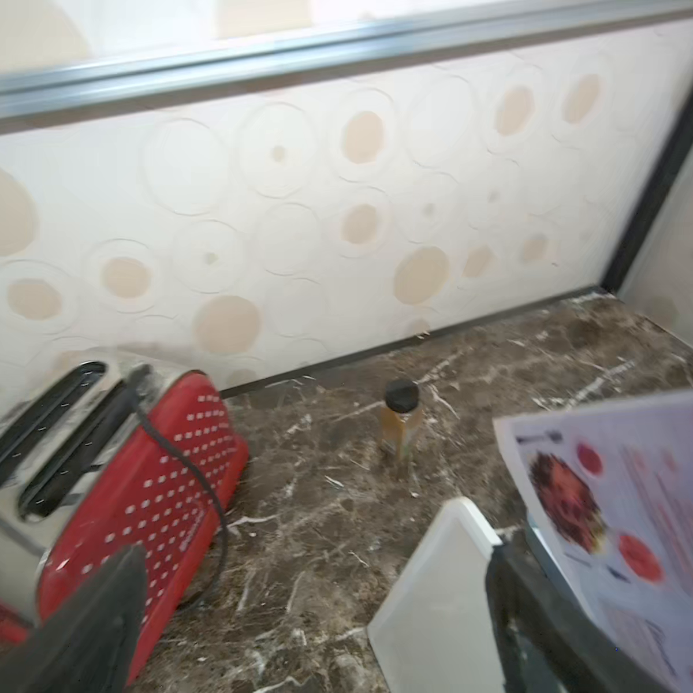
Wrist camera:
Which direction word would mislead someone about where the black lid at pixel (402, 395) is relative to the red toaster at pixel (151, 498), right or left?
left
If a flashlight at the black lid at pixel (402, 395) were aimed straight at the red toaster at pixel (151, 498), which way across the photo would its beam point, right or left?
left
